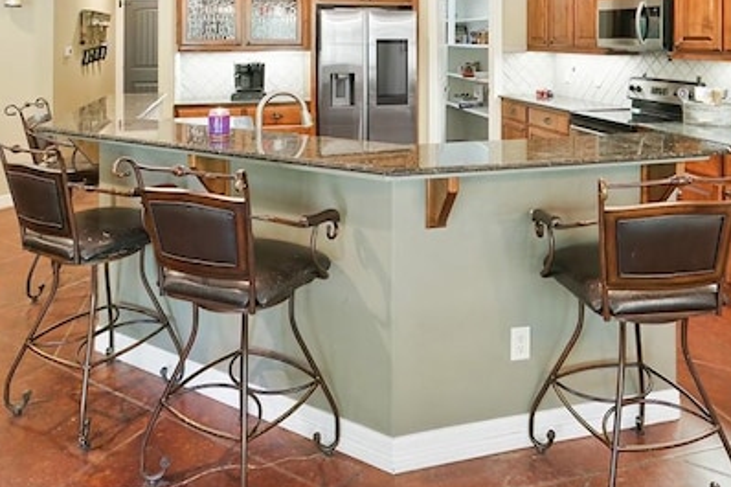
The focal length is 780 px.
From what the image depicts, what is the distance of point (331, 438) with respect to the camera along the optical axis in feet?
8.77

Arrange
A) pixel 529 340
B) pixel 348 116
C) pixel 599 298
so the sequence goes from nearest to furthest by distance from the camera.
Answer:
pixel 599 298 → pixel 529 340 → pixel 348 116

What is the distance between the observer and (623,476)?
2476 mm

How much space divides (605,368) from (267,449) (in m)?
1.21

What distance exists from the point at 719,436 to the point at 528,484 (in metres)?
0.64

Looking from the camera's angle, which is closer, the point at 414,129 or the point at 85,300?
the point at 85,300

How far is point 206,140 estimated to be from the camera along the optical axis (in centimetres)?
278

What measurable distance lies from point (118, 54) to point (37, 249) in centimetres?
709

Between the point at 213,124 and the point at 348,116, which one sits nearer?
the point at 213,124

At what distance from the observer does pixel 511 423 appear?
2.66 meters

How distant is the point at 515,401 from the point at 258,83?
189 inches

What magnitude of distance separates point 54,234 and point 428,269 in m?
1.32

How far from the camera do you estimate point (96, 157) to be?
146 inches

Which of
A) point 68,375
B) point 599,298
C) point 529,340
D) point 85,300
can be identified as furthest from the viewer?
point 85,300

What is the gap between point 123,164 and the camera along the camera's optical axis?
250cm

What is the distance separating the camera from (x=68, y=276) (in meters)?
4.72

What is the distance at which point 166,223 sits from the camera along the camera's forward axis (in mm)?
2256

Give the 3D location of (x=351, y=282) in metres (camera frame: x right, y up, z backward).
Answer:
(-0.04, -0.12, -2.56)

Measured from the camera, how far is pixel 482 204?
253 cm

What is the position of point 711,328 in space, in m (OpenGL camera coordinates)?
(1.70, -0.41, -3.81)

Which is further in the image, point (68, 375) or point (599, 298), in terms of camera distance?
point (68, 375)

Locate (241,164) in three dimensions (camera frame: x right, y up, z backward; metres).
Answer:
(-0.44, 0.28, -2.76)

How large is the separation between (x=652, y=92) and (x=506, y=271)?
3238 mm
